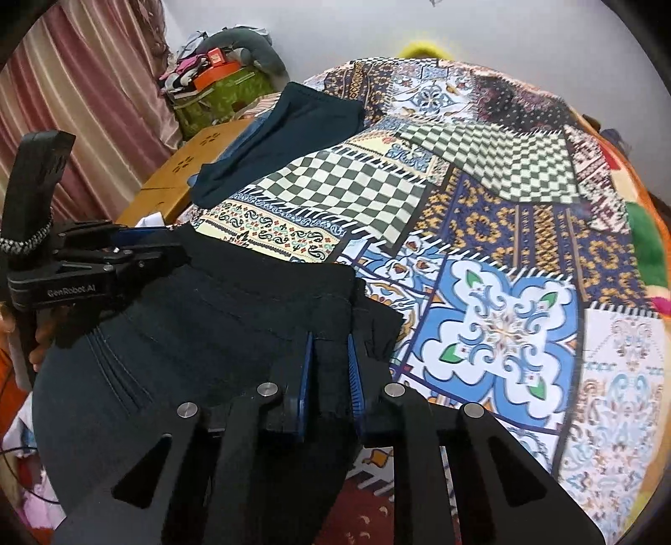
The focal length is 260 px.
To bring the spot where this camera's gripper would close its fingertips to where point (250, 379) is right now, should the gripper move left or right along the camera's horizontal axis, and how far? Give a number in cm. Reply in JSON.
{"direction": "left", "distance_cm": 4.0}

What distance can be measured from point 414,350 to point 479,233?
0.160m

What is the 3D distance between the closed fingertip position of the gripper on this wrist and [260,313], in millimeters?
46

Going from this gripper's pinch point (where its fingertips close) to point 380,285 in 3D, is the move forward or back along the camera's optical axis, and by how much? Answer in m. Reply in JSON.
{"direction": "forward", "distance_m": 0.065}

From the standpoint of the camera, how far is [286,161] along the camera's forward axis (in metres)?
0.396

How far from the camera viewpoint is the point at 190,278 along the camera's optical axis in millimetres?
166

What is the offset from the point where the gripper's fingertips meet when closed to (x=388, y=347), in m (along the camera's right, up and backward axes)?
(0.031, 0.000, -0.002)

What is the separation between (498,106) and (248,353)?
22.57 inches

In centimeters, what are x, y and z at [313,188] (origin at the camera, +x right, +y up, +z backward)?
(-1.6, 9.6, -26.8)

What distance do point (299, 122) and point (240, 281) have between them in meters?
0.394

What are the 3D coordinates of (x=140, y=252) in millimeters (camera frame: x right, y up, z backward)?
(-130, 18, -146)

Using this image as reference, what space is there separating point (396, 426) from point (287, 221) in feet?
0.656

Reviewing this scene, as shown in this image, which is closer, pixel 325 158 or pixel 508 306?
pixel 508 306

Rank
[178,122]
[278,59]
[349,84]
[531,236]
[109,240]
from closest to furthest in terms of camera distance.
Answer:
[109,240] < [531,236] < [349,84] < [278,59] < [178,122]

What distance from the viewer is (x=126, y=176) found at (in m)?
1.125

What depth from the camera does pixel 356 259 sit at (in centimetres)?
20.5

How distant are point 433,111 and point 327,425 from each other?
55.7 centimetres

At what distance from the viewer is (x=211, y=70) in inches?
38.52

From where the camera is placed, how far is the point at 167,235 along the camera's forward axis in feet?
0.646

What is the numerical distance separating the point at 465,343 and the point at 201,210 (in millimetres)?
437

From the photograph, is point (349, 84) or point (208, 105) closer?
point (349, 84)

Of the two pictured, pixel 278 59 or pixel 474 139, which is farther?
pixel 278 59

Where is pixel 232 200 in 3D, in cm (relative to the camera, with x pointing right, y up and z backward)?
(-10.2, 8.3, -25.7)

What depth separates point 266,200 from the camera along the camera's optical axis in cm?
25.0

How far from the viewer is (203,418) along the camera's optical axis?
6.4 cm

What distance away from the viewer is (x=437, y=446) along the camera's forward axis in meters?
0.052

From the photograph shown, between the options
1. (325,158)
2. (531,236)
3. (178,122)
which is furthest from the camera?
(178,122)
